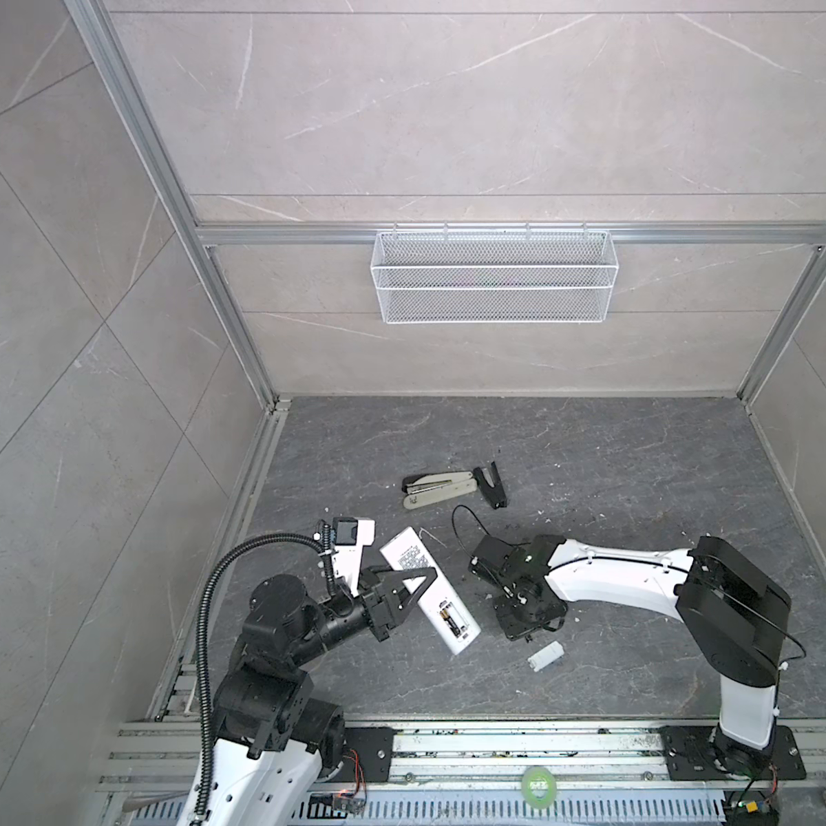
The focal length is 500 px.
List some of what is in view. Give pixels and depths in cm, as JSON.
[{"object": "white remote battery cover", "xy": [548, 654], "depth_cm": 84.6}, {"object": "white wire mesh basket", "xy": [414, 283], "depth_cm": 89.8}, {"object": "grey black stapler", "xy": [422, 489], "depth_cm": 103.0}]
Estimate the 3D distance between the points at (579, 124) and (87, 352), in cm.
81.5
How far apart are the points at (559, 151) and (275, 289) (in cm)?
61.5
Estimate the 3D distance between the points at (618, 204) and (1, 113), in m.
0.87
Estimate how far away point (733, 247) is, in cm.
97.1
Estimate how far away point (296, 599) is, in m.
0.53
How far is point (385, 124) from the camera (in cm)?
80.3
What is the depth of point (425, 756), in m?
0.76
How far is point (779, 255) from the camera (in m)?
0.99
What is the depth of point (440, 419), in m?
1.19
